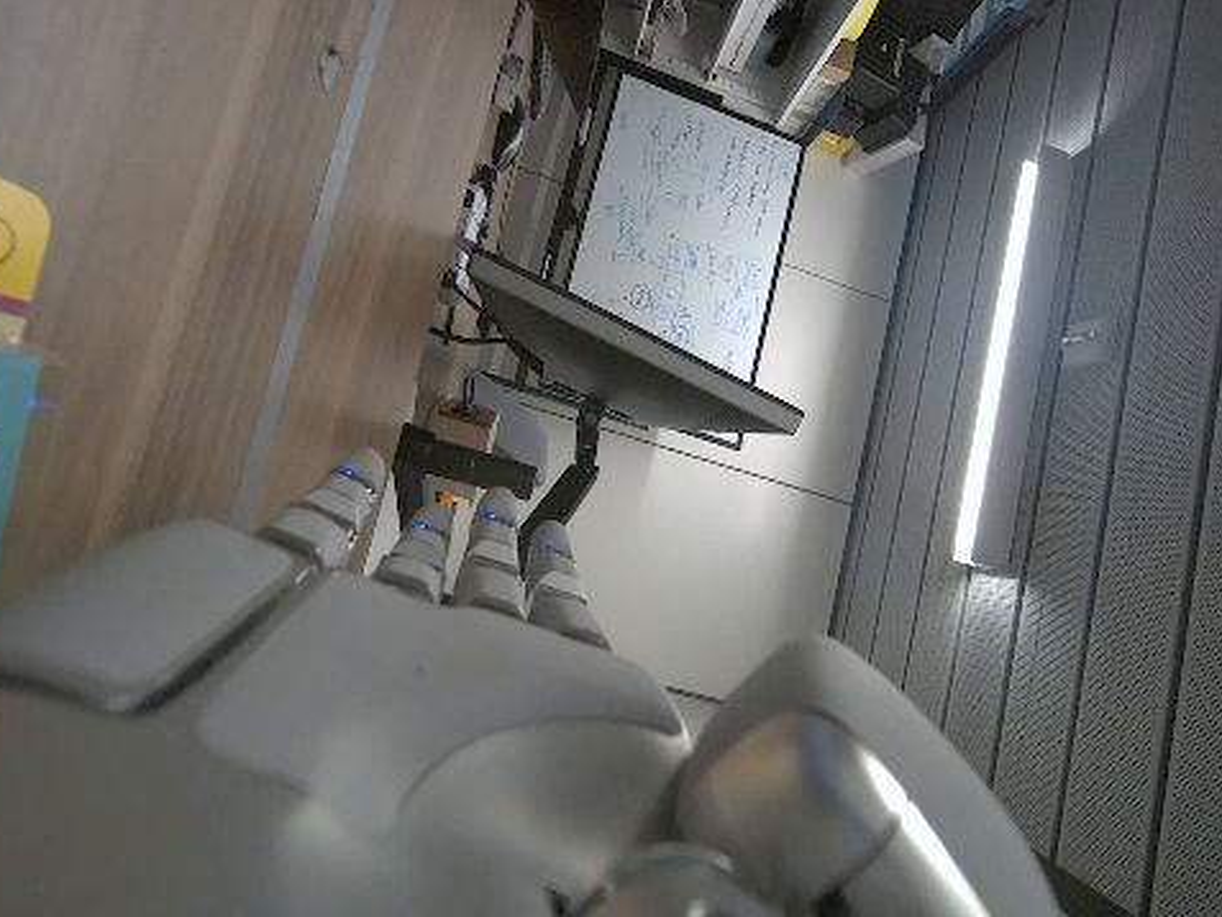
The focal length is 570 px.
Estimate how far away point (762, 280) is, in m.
2.075
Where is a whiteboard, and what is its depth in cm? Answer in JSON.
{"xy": [677, 262], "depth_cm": 201.4}
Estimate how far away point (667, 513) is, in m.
2.325
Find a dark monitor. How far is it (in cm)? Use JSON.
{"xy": [608, 357], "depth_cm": 60.0}
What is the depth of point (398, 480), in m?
0.572
